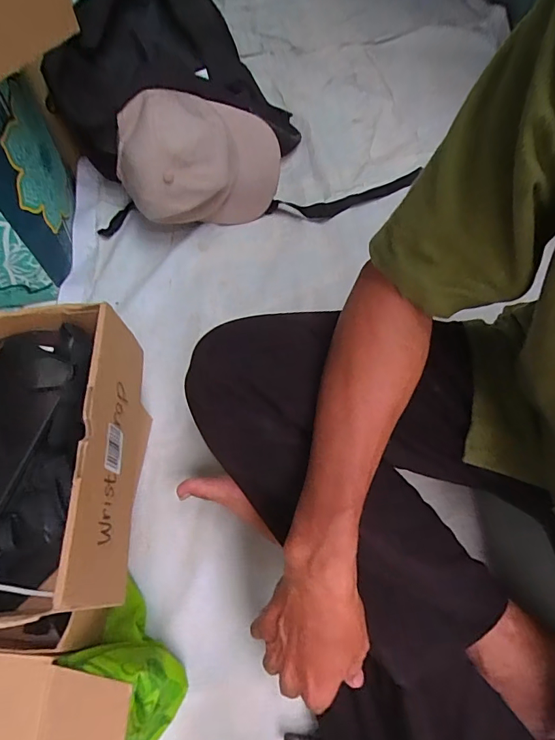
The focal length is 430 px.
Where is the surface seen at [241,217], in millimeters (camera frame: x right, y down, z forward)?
(-60, -258, 734)

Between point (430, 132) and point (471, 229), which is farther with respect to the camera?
point (430, 132)

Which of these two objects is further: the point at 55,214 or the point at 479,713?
the point at 55,214

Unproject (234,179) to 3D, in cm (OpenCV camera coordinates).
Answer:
(-6.6, -28.9, 65.8)

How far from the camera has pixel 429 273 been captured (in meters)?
0.31

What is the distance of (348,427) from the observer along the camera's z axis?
329mm

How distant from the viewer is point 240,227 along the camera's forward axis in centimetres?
74.2

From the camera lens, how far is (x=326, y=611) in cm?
30.1

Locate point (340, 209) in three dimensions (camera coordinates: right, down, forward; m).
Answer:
(0.107, -0.273, 0.737)

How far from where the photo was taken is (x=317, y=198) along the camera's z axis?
0.79 m

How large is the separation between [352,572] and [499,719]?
0.615 ft

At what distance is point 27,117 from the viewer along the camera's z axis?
57.8 centimetres

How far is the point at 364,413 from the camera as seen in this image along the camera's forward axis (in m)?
0.33

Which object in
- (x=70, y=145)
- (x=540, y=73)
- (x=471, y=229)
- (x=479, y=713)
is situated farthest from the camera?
(x=70, y=145)

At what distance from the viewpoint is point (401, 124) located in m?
0.90

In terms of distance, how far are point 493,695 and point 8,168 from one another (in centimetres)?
76.4

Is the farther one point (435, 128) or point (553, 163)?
point (435, 128)

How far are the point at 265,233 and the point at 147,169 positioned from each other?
211mm

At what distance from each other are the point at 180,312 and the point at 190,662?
0.43 m

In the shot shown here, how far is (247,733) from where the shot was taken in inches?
16.38

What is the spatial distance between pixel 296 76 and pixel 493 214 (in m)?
0.89

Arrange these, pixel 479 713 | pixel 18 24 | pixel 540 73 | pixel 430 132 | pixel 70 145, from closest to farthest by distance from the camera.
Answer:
pixel 540 73 → pixel 479 713 → pixel 18 24 → pixel 70 145 → pixel 430 132

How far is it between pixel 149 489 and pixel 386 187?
63.3 cm
